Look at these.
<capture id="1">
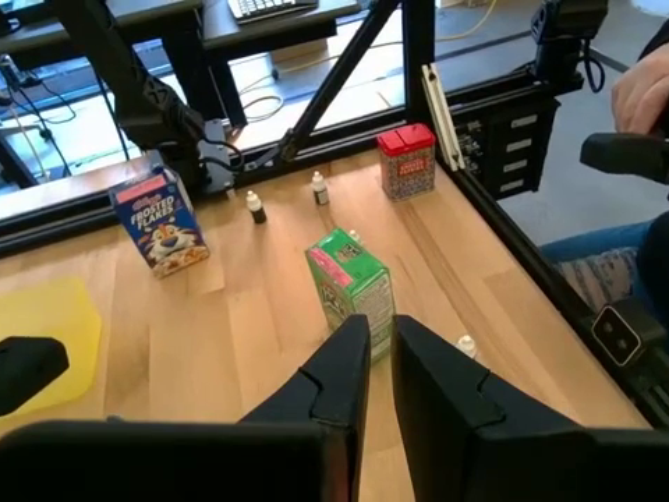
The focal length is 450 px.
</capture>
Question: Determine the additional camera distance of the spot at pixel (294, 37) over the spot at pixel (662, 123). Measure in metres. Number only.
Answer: 0.680

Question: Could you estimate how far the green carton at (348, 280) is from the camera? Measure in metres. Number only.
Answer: 0.367

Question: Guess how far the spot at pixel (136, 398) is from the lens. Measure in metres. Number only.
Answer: 0.459

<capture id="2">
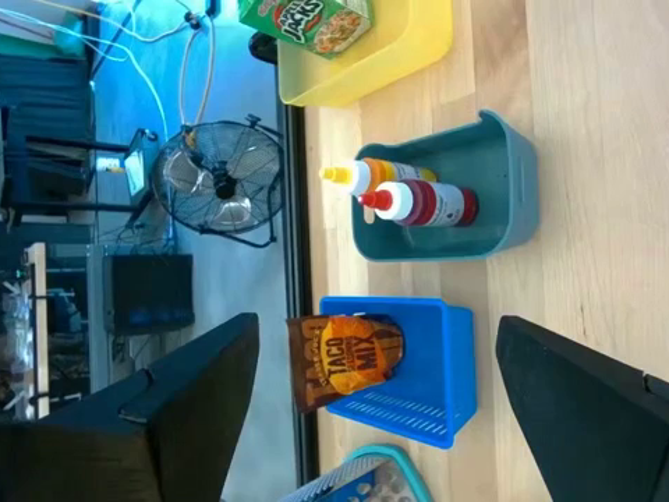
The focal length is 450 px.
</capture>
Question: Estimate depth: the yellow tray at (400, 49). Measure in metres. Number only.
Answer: 0.382

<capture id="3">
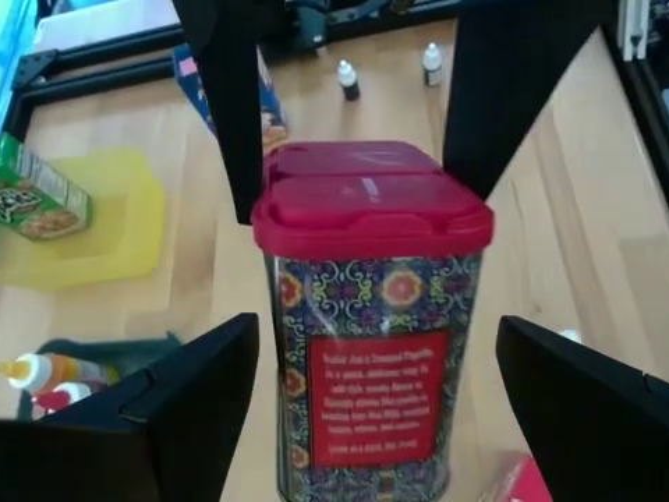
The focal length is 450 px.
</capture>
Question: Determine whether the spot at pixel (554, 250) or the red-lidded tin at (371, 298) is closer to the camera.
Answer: red-lidded tin at (371, 298)

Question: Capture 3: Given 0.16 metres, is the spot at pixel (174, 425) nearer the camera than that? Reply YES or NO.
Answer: YES

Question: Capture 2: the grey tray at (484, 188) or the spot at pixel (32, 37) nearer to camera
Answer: grey tray at (484, 188)

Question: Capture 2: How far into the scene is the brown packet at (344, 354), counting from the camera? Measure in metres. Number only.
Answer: 0.405

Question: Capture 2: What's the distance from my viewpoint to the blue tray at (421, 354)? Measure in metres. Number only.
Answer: 0.425

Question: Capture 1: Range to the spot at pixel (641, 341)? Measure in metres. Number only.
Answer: 0.366

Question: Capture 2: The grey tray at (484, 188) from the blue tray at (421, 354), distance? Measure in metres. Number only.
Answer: 0.164

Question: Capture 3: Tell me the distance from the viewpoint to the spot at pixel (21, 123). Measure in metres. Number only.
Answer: 0.604

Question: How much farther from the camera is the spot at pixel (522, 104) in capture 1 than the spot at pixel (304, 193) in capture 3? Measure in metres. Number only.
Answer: 0.628

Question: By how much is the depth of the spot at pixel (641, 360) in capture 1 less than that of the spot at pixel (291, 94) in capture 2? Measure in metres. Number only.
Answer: 0.117

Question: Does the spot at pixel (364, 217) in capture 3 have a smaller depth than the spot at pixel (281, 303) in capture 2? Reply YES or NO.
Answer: YES

